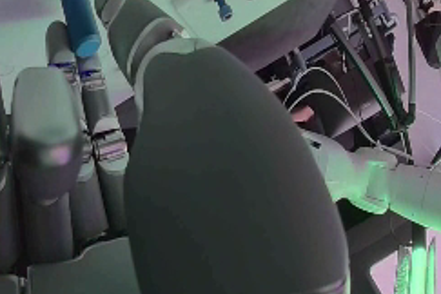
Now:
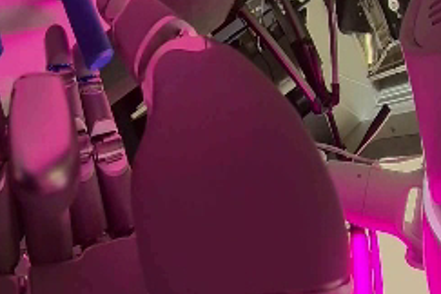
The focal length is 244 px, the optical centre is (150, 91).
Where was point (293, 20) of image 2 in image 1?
[377, 42]
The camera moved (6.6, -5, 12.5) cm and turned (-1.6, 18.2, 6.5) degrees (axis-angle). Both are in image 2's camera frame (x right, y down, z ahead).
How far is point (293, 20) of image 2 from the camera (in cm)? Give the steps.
Same point in image 1: (377, 42)
Lens distortion: too large to triangulate
Estimated depth ≈ 63.4 cm
